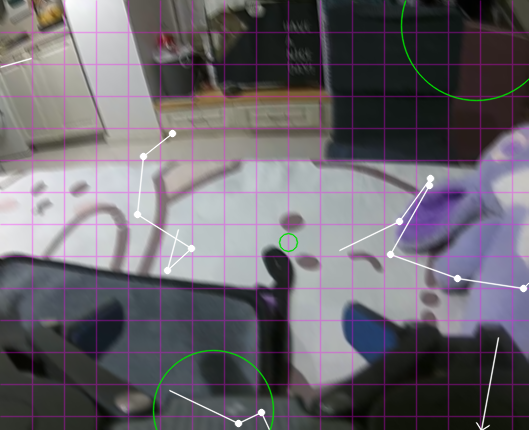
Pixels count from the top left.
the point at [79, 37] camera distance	1.65 m.
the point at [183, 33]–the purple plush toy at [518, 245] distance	2.32 m.
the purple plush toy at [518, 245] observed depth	0.17 m.
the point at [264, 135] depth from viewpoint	1.97 m.
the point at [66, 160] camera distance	2.12 m.
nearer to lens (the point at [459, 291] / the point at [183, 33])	The point at [459, 291].
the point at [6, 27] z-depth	2.02 m.
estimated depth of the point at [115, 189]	0.36 m.
